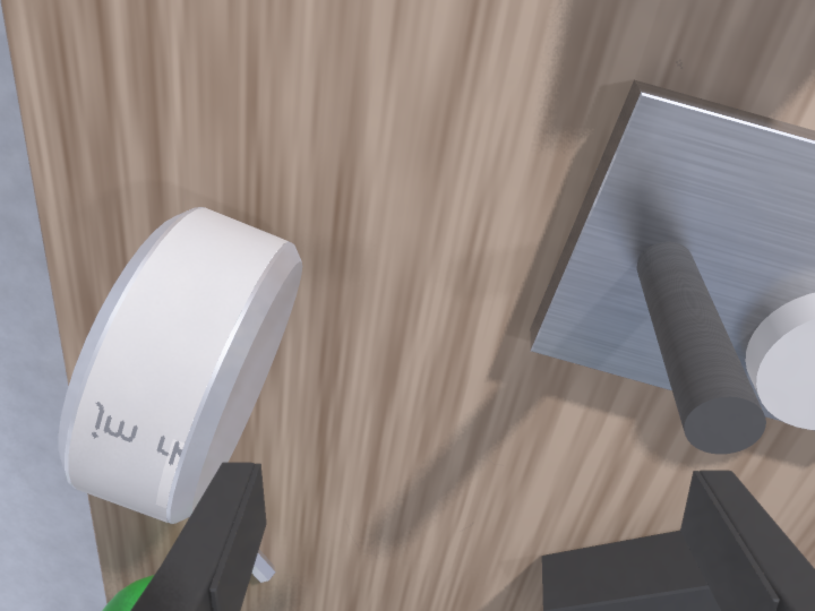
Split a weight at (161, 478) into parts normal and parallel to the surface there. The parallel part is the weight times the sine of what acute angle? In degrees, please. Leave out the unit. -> 3
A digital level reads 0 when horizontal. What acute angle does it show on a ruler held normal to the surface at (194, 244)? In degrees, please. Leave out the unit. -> 7
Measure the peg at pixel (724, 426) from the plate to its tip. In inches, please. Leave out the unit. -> 3
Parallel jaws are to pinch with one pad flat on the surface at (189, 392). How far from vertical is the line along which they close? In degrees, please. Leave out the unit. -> 33
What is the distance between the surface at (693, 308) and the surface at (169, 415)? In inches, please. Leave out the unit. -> 5
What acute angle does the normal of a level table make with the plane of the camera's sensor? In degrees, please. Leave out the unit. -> 57
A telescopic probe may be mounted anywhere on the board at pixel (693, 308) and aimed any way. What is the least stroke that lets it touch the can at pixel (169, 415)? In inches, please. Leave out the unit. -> 3
